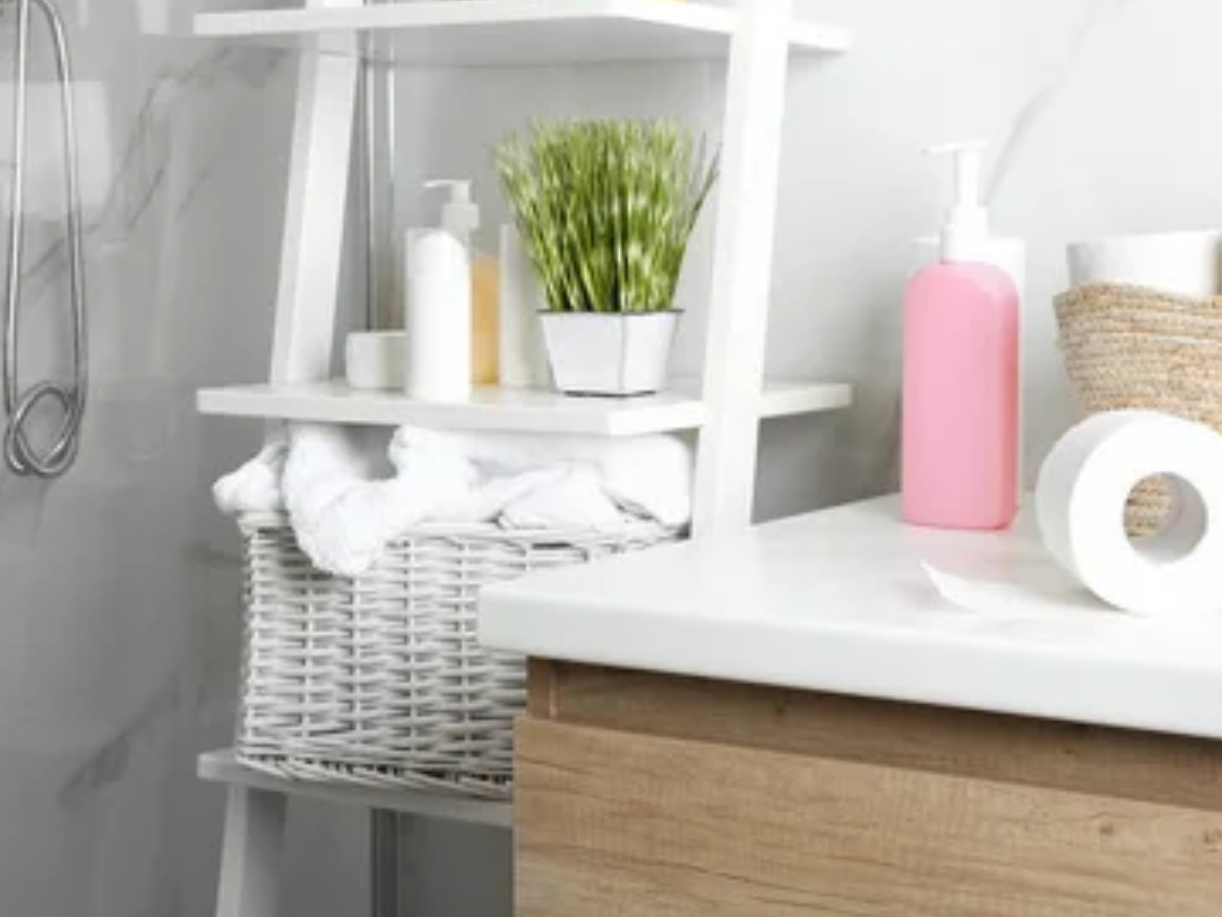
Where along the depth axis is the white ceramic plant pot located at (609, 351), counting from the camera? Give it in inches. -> 85.7 in
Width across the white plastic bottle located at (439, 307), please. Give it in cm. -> 4.2 cm
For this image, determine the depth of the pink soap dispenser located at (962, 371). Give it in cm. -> 206.3 cm
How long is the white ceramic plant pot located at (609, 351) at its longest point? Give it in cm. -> 7.5 cm
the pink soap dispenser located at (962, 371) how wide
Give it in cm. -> 6.3 cm
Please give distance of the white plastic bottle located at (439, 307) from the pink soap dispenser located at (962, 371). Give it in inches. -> 13.6 in
